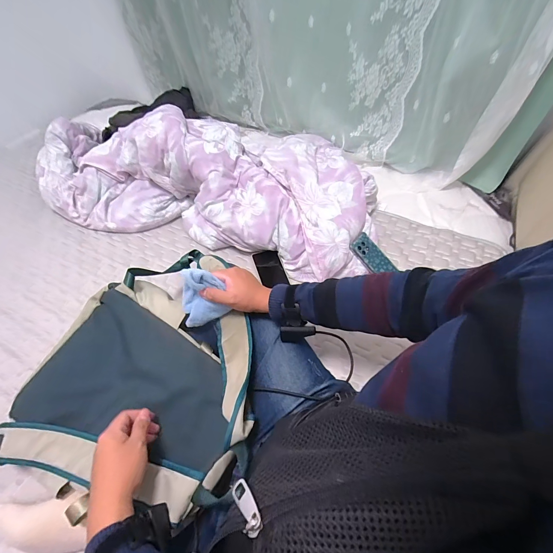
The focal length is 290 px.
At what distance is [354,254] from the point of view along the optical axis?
785 millimetres

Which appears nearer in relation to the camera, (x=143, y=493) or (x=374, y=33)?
(x=143, y=493)

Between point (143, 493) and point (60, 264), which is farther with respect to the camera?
point (60, 264)

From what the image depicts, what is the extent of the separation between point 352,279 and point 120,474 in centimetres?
45.0

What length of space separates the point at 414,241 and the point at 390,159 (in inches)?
15.90

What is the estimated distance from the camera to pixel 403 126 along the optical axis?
3.429 feet

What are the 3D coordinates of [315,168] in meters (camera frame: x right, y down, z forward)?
(0.112, -0.310, 0.842)

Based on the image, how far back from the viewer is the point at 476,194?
105.2 cm

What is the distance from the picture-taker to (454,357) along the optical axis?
228 millimetres

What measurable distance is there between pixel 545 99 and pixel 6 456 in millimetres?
1545

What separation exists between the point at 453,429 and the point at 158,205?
37.73 inches

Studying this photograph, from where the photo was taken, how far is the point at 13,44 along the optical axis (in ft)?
4.876

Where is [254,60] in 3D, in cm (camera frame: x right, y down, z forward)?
(-8.7, -85.9, 116.1)

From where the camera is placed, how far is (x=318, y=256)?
0.763m

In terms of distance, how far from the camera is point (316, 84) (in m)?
1.120

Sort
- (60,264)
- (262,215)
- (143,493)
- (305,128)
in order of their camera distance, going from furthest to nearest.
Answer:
(305,128)
(60,264)
(262,215)
(143,493)

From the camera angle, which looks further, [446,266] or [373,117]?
[373,117]

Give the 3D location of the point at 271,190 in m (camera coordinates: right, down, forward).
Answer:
(-0.015, -0.234, 0.798)

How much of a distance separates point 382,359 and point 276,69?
1.135m

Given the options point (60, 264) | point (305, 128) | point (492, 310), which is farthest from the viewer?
point (305, 128)

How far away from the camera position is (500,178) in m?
1.025

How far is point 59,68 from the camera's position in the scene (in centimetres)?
161.1

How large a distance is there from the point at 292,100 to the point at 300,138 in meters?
0.306
